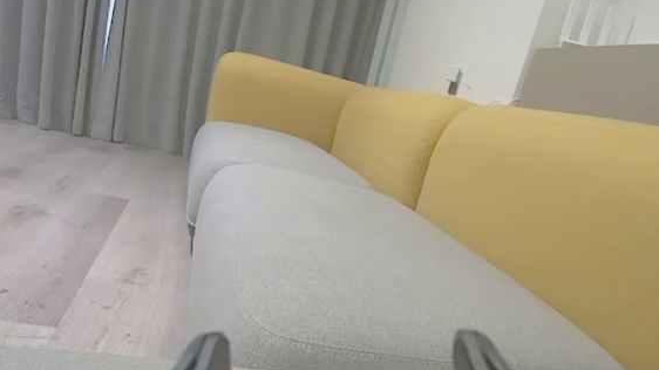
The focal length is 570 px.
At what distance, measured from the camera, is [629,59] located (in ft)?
4.89

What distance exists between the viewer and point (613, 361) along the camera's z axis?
76.4 cm

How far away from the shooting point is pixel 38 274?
137.4 cm

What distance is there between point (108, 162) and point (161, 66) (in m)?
0.84

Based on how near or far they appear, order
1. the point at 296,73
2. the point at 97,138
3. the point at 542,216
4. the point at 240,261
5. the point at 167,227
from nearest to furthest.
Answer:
1. the point at 240,261
2. the point at 542,216
3. the point at 167,227
4. the point at 296,73
5. the point at 97,138

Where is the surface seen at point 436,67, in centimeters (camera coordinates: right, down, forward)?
(47.1, -50.3, 266.0)

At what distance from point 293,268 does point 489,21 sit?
1.79m

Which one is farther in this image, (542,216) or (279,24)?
(279,24)

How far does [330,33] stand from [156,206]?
1833mm

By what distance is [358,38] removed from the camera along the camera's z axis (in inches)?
145.83

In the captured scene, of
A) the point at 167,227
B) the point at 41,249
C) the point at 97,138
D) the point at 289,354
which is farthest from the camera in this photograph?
the point at 97,138

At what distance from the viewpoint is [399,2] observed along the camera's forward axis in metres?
3.43

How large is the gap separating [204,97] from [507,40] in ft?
6.55

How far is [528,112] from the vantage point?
4.574ft

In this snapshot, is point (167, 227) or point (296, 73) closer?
point (167, 227)

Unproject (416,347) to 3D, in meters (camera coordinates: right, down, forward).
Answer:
(0.100, 0.184, 0.632)

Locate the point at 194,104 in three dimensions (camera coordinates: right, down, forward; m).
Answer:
(-0.800, -0.460, 3.572)

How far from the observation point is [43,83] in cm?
334.3

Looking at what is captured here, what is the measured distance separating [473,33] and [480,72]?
204mm

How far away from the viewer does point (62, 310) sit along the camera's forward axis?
1219 mm

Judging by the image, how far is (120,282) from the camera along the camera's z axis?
145.0 centimetres

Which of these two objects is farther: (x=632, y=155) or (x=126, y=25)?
(x=126, y=25)

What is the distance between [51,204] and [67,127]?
5.294 feet
